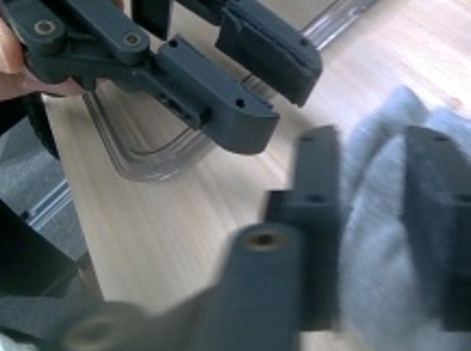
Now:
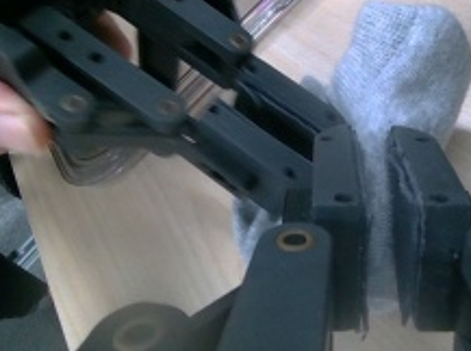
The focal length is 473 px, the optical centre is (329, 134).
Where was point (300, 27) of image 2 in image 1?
[377, 33]
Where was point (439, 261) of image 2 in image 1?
on the gripper
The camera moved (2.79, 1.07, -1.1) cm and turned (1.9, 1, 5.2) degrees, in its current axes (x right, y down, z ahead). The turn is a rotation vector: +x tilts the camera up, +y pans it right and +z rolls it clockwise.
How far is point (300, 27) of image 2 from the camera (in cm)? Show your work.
In image 1: (377, 33)
Lens distortion: small
Without the rotation = (377, 33) rotated by (-1.9, -1, -5.2) degrees = (360, 46)
Disparity in x = 360 − 300 = 60 px
Pixels from centre = 360 − 329 = 31 px
Depth = (focal length × move right − pixels from centre × move ahead) ÷ disparity = (473 × 2.79 − 31 × (-1.1)) ÷ 60 = (1319.67 − (-34.1)) ÷ 60 = 1353.77 ÷ 60 = 22.6 cm
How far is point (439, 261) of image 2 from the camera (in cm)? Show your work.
In image 1: it moves with the camera, so can't triangulate
Estimated depth ≈ 7.3 cm
